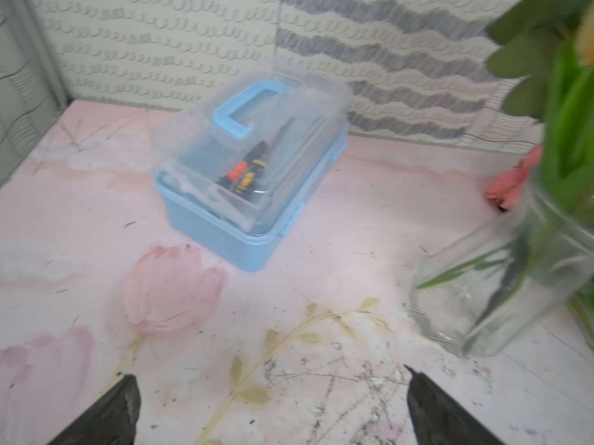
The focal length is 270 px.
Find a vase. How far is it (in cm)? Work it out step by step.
Pixel: (486, 287)
Endpoints: (418, 323), (582, 224)
Size in pixels = sqrt((582 - 418)^2 + (323 - 224)^2) = 192 px
Actual size ≈ 17.1 cm
Depth = focal length * actual size / size in pixels = 270 * 17.1 / 192 = 24.0 cm
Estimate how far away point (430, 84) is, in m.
0.498
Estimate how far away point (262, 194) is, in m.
0.278
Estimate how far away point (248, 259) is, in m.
0.303
